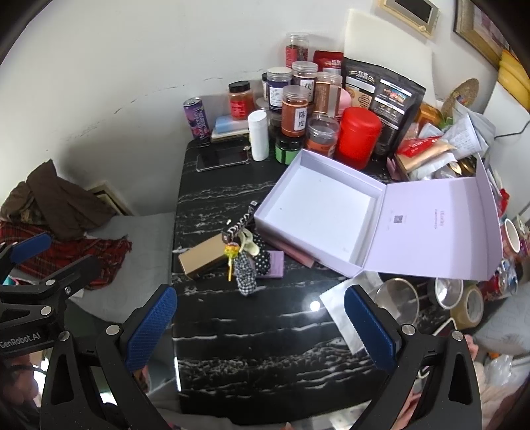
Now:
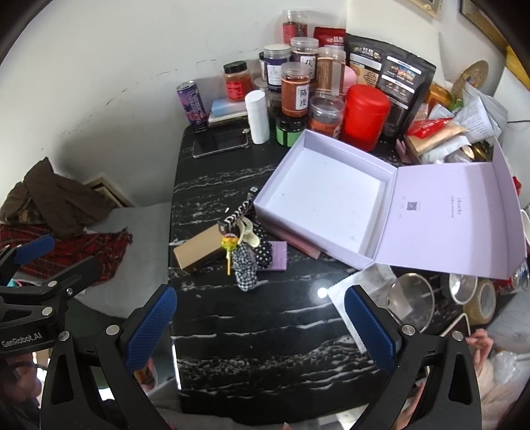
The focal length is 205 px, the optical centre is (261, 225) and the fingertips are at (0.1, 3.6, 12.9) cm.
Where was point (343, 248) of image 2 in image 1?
[335, 258]
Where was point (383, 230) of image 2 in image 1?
[371, 241]
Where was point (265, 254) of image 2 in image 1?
[264, 262]
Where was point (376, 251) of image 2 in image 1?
[365, 259]
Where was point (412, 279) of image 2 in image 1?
[398, 285]
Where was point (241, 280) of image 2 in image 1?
[242, 285]
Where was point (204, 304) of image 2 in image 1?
[205, 308]
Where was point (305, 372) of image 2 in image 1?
[300, 372]
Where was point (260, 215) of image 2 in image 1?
[260, 226]
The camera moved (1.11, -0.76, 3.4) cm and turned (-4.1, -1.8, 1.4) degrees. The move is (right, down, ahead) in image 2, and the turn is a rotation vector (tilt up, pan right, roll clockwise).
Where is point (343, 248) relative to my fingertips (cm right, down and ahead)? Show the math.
Same point in image 1: (335, 258)
Lens distortion: small
Corrected for the turn = (335, 258) rotated by (4.1, 1.8, -1.4) degrees = (342, 242)
Disparity in y = 242 - 248 = -6 px, too small to triangulate
Depth ≈ 29.8 cm
Right of the camera ≈ 12.8 cm
Down from the camera ≈ 3.6 cm
Offset = (right, down, depth) - fingertips = (12.8, 3.6, 29.8) - (0.1, 3.6, 12.9) = (12.7, 0.0, 16.9) cm
Would the fingertips close on that exact spot? no
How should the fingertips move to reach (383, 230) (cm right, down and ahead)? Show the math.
Same point in image 1: (371, 241)
Lens distortion: too large to triangulate
Depth ≈ 29.3 cm
Right of the camera ≈ 20.1 cm
Down from the camera ≈ 0.8 cm
Offset = (right, down, depth) - fingertips = (20.1, 0.8, 29.3) - (0.1, 3.6, 12.9) = (20.0, -2.8, 16.4) cm
Would the fingertips close on that exact spot? no
